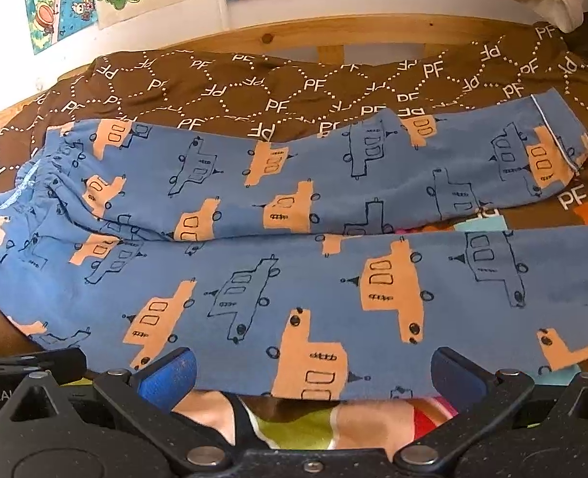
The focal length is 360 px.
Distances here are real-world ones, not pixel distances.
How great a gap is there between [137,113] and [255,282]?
13.63 inches

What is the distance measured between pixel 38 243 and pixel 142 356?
195 millimetres

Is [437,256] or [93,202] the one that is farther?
[93,202]

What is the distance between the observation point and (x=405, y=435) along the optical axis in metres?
0.155

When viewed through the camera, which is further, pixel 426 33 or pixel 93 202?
pixel 426 33

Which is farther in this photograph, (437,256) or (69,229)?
(69,229)

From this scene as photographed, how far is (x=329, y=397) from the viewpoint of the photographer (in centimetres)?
18.4

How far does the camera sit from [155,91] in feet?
1.650

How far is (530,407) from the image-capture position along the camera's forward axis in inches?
2.61

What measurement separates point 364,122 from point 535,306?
27.6 centimetres

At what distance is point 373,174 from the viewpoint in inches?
13.92

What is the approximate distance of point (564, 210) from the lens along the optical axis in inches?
10.74

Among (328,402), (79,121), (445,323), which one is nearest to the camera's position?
(328,402)

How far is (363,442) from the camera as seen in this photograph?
15.9 centimetres

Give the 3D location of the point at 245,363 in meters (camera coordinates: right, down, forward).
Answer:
(-0.031, 0.077, 0.216)

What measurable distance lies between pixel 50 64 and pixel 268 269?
878mm

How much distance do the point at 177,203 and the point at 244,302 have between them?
0.162 metres

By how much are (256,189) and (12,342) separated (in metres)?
0.282

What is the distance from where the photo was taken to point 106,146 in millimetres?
401

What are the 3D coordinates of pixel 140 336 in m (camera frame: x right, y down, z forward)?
(-0.118, 0.072, 0.253)

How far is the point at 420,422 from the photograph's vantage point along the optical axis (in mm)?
163

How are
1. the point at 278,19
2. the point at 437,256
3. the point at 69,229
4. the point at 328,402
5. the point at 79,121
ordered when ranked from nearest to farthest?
the point at 328,402, the point at 437,256, the point at 69,229, the point at 79,121, the point at 278,19

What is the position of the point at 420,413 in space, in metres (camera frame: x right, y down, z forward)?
(0.066, 0.092, 0.168)
